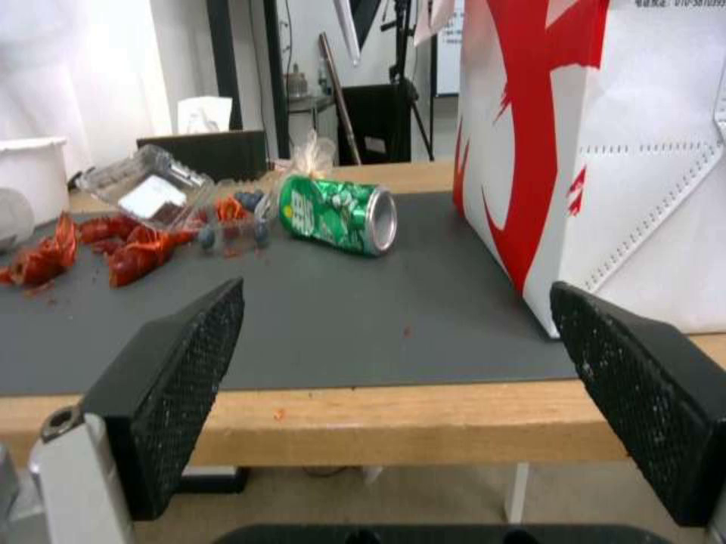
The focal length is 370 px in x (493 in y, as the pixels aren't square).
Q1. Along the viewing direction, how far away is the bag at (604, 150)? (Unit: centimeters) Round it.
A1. 22

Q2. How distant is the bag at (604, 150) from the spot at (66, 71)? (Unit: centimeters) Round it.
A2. 102

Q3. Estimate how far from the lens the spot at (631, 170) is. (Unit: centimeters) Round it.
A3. 22

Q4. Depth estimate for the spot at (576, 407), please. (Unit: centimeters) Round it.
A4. 21

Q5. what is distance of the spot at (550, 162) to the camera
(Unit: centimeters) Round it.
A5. 24

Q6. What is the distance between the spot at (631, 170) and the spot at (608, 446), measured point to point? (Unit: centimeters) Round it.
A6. 12

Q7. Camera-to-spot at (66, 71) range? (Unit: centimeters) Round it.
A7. 80

